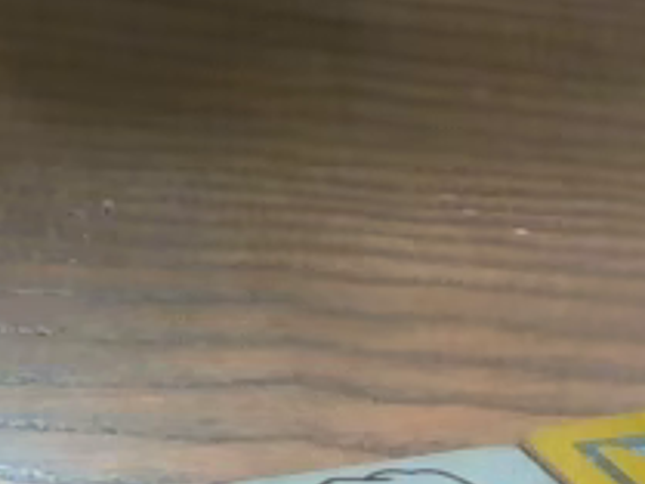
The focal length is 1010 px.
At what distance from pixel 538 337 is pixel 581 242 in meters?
0.023

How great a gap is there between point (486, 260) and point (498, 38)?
4.7cm

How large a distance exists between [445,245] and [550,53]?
0.159 ft

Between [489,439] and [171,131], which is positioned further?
[489,439]

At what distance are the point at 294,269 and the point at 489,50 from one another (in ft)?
0.209

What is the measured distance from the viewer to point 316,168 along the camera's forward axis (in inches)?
7.99

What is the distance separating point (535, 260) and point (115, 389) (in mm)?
97

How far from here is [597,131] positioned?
0.232 metres

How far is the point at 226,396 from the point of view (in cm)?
19.7

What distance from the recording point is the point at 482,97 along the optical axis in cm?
21.9

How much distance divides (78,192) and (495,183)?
0.296 ft

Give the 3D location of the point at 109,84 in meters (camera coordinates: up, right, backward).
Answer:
(0.029, -0.040, -0.184)

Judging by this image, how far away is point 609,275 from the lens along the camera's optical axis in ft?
0.774

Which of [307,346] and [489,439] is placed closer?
[307,346]

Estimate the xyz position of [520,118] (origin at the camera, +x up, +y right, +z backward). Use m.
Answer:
(0.027, 0.041, -0.223)

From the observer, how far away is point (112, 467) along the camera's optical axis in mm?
187

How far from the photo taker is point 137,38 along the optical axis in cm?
18.5

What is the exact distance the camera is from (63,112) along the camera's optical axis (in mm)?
180

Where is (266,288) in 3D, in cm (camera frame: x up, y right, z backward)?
(-0.9, -1.1, -20.0)

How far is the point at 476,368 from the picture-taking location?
0.222 m
